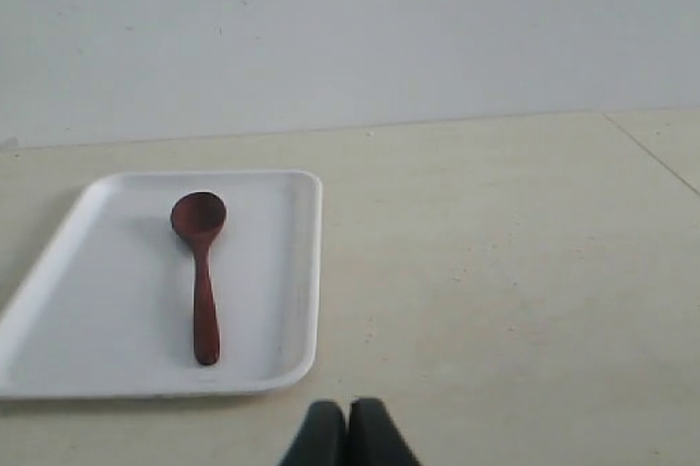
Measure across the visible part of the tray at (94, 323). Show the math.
True span ≈ 19.8 cm
Opposite edges: (18, 287), (318, 282)
Apparent span = sqrt((318 - 18)^2 + (287 - 282)^2) = 300 px
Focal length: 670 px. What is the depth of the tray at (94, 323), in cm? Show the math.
Depth = focal length * true span / apparent span = 670 * 19.8 / 300 = 44.2 cm
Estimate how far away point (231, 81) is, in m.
0.639
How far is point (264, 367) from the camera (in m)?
0.393
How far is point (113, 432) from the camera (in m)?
0.353
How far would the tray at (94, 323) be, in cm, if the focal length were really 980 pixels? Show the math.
Depth = focal length * true span / apparent span = 980 * 19.8 / 300 = 64.7 cm
